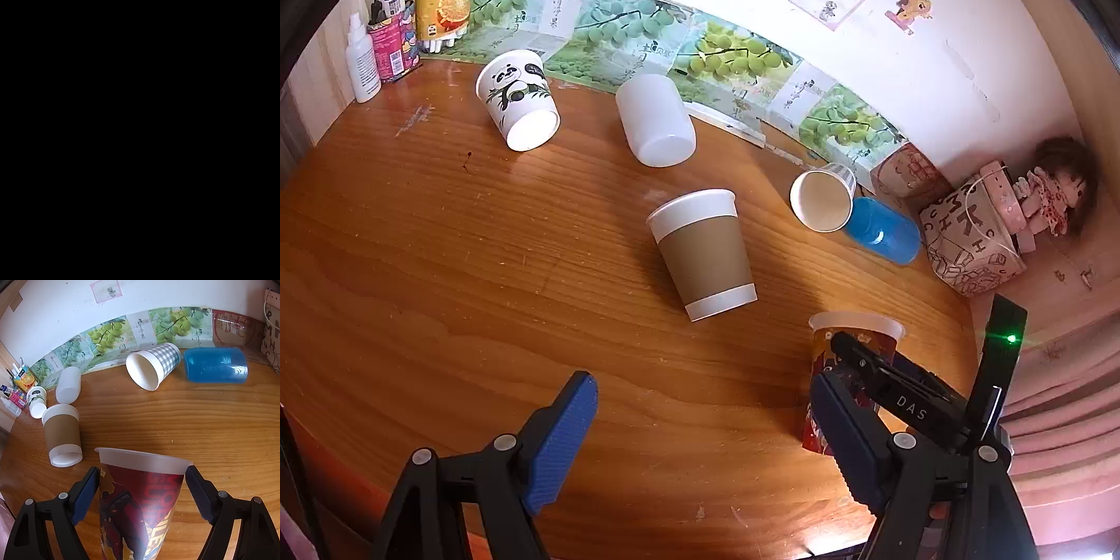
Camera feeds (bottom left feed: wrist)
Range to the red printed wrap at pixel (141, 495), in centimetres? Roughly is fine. 7 centimetres
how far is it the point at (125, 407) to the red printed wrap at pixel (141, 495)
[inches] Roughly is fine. 7 inches
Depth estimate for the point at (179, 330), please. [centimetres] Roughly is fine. 28 centimetres
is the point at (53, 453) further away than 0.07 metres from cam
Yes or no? yes
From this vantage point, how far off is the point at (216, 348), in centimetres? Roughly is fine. 17 centimetres
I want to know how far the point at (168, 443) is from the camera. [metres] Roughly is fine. 0.17 metres
